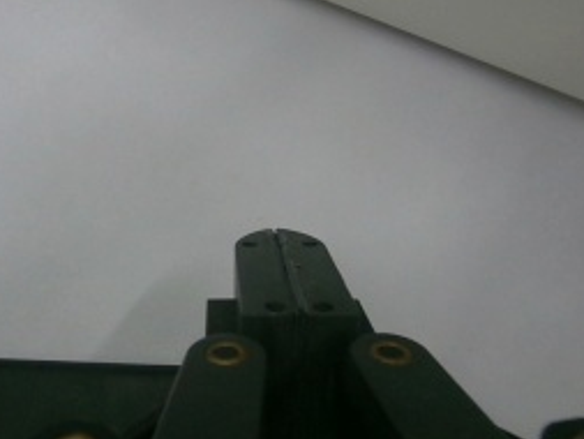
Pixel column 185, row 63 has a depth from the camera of 6.8 in.
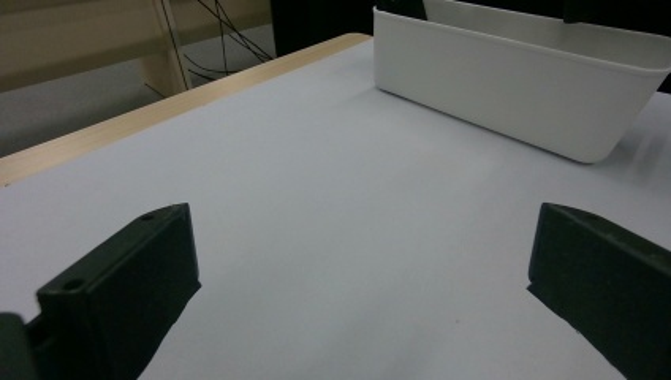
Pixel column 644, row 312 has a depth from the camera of 2.6 in.
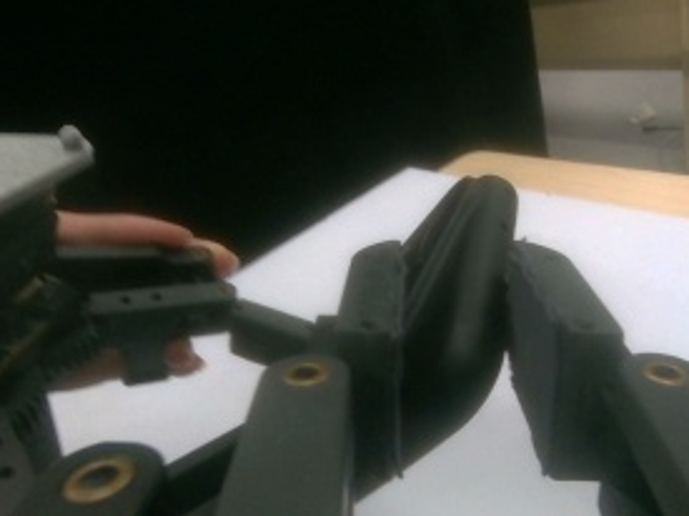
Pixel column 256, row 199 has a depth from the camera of 52.4 in.
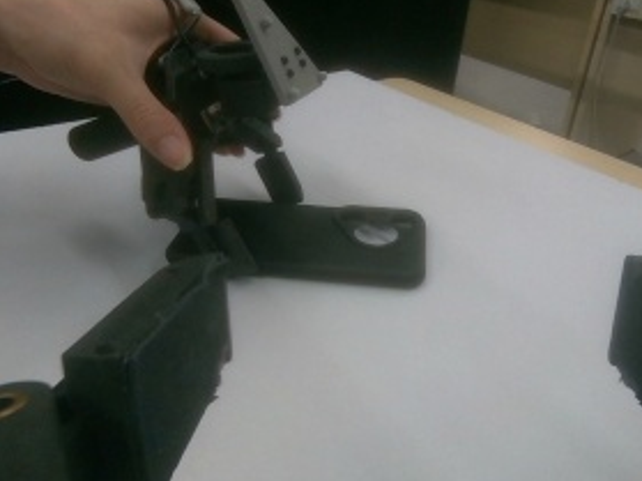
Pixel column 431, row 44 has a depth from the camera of 59.0 in.
